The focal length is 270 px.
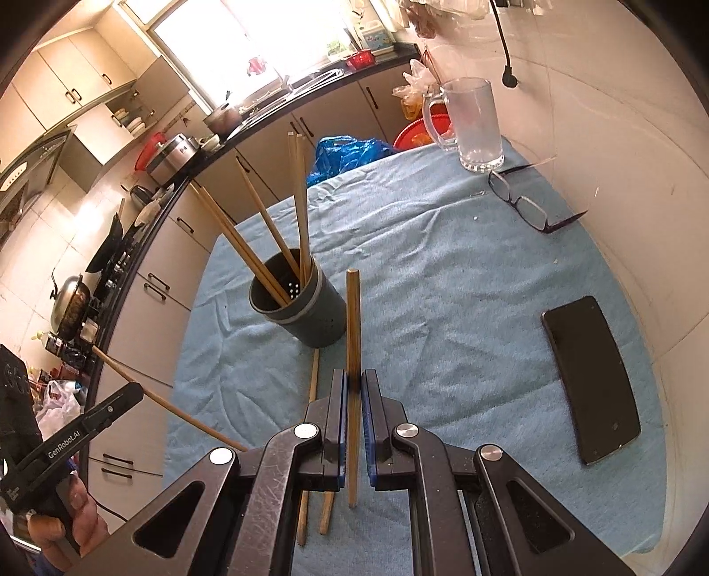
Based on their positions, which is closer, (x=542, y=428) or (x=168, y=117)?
(x=542, y=428)

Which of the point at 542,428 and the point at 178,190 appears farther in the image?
the point at 178,190

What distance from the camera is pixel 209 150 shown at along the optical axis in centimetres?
131.4

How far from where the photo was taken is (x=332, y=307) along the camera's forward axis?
300 millimetres

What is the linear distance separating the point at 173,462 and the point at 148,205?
1.52 m

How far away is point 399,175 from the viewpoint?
451 mm

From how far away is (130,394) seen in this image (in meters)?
0.17

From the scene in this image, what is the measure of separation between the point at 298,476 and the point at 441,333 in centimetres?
24.1

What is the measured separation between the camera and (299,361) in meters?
0.34

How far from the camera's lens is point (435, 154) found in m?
0.44

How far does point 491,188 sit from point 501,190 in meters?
0.02

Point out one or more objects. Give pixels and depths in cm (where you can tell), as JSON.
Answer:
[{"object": "black phone", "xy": [592, 377]}, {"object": "glass mug", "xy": [474, 124]}, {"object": "dark grey holder", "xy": [301, 306], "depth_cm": 26.1}]

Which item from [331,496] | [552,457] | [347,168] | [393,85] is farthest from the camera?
[393,85]

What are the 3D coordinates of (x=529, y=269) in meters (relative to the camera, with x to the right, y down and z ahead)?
(0.207, -0.043, 0.264)

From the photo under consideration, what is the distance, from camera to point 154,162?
3.691ft

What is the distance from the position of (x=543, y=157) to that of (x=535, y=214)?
1.092 ft

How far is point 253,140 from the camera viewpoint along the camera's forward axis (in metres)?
1.19

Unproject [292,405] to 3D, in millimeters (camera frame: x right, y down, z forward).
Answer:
(-69, 119, 308)
